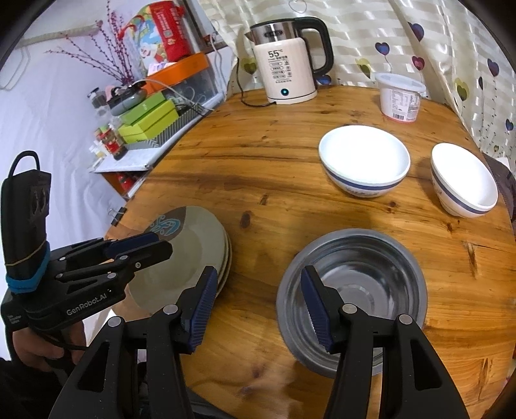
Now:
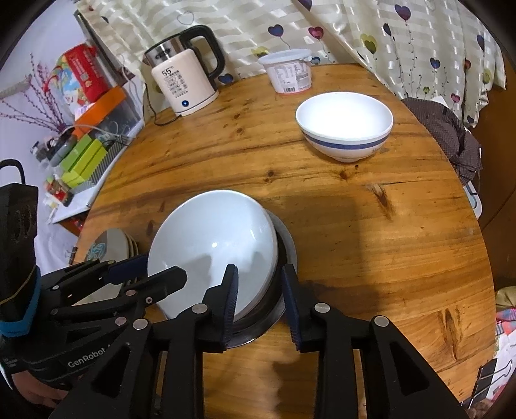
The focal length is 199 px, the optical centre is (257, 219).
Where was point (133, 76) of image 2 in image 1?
[223, 47]
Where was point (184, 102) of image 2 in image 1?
[283, 90]
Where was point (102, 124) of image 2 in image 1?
[177, 87]
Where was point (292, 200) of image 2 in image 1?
[412, 238]
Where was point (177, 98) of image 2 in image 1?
[277, 84]
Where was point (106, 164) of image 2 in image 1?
[176, 128]
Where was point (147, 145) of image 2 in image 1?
[234, 122]
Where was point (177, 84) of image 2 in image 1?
[282, 70]
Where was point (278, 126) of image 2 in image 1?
hidden
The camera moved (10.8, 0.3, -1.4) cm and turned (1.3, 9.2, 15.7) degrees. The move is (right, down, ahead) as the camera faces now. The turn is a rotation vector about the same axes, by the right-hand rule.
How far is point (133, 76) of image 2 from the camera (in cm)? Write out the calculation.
Match in image 1: (223, 47)
Lens distortion: too large to triangulate
Estimated depth ~ 53.2 cm
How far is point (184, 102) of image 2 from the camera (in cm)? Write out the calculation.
Match in image 1: (283, 90)
Lens distortion: too large to triangulate
Estimated depth ~ 44.5 cm
